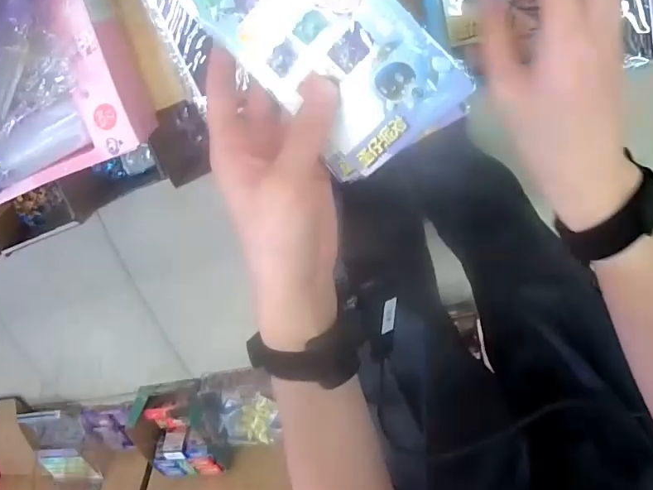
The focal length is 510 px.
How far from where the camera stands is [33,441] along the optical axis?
1509 millimetres

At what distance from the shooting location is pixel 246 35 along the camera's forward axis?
24.1cm

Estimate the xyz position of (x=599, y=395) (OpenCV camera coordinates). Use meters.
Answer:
(0.257, 0.150, 0.428)

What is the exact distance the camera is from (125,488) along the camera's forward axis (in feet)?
4.791

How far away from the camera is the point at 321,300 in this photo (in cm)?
28.3

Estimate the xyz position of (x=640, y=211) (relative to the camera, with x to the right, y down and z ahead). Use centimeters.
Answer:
(15.5, -1.6, 21.9)

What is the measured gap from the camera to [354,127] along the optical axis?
0.842ft

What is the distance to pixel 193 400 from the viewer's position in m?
1.367

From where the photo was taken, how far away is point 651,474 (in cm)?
33.2

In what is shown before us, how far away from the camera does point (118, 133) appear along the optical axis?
0.292 m

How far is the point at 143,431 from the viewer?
140.6 cm

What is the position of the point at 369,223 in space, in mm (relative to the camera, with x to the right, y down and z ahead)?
(53, -27, 621)

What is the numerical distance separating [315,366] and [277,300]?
0.048 meters
